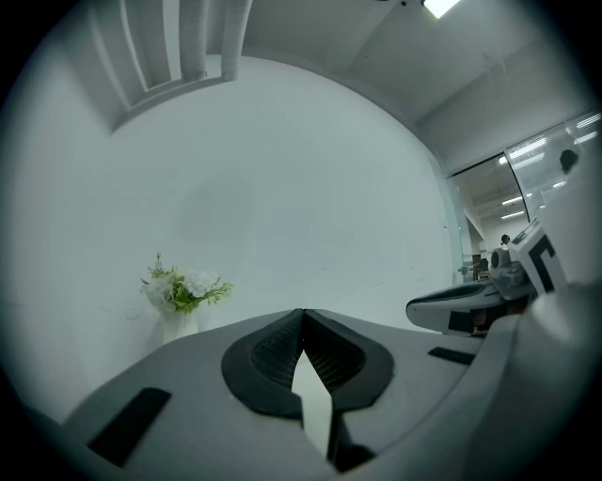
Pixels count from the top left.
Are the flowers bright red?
No, the flowers are white with green leaves.
Need the closer of the vase at <180, 326> and the spot at <388, 185> to the camera. Reply in plain English.
The vase at <180, 326> is nearer.
Distance of the spot at <177, 286> from the lens? Reply in plain English.
The camera is 7.1 inches from the spot at <177, 286>.
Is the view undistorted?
No, it has strong fisheye distortion with dark, rounded corners.
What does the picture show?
A fisheye view past a gripper's dark-tipped jaws shows a plain pale wall, some flowers at the left, and a glass partition and another device at the right.
Check whether the distance from the camera to the spot at <232, 296> is below 20 inches.
yes
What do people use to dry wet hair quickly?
A hair dryer
